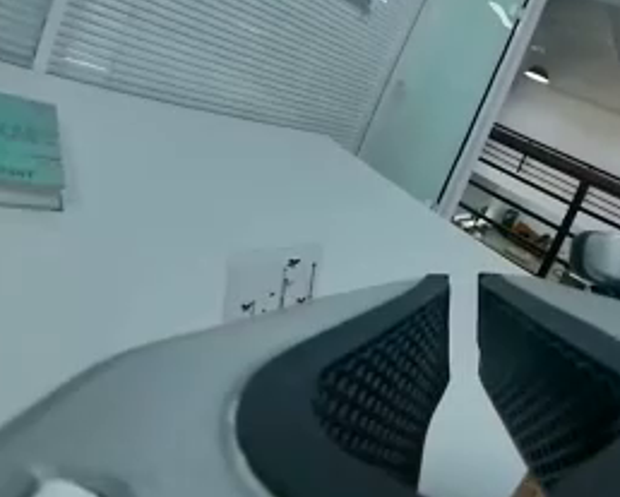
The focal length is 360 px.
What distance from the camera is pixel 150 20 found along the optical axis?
83.5cm

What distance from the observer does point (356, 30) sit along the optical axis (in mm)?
1152

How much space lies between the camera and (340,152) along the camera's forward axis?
3.876ft

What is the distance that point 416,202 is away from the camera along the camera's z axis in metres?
1.003

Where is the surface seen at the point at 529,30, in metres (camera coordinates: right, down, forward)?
(1.303, -1.321, 1.684)

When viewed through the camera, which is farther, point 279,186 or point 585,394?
point 279,186

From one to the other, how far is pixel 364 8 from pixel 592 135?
4466mm

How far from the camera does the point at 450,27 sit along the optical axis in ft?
4.636

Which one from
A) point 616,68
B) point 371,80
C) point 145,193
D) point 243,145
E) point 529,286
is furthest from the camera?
point 616,68

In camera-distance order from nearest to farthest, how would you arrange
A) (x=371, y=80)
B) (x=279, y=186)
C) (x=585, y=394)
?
(x=585, y=394)
(x=279, y=186)
(x=371, y=80)

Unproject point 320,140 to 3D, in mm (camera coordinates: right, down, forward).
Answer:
(23, -349, 1221)

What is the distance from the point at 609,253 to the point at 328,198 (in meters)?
0.720

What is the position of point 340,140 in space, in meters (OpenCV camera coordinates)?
(0.102, -0.415, 1.434)

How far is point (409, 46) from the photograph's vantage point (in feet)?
4.315

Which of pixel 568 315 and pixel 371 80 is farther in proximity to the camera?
pixel 371 80

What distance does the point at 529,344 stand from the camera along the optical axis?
88 millimetres

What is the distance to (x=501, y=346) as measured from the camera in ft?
0.338

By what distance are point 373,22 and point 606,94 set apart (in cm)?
435.0

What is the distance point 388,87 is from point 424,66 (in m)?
0.267

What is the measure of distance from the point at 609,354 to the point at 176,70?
109.3 centimetres

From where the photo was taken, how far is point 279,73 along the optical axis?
1.116m

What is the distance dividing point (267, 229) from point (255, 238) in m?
0.044

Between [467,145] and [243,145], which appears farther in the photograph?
[467,145]
